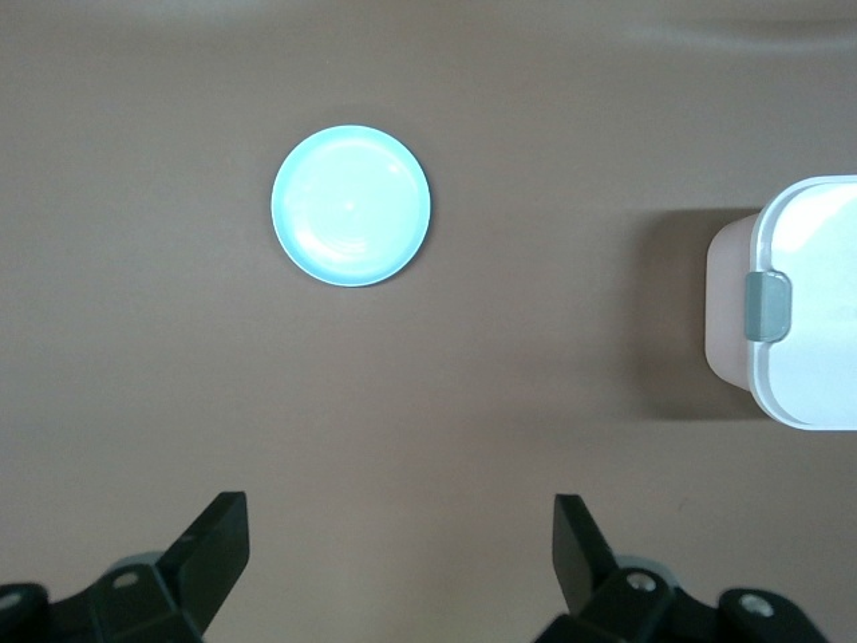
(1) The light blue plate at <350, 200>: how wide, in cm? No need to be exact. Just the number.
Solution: 18
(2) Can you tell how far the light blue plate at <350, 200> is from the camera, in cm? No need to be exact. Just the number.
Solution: 62
